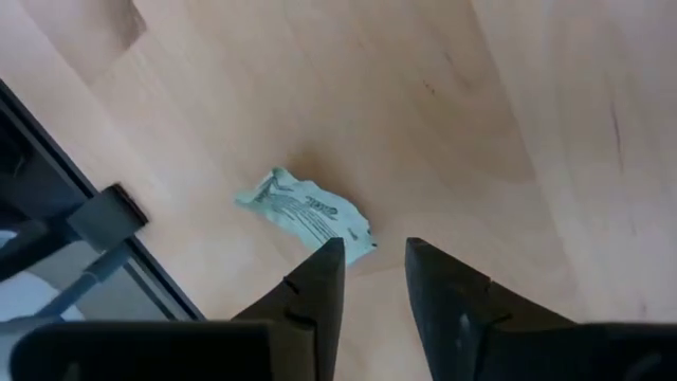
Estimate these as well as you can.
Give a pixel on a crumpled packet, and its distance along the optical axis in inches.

<305, 213>, 5.3in

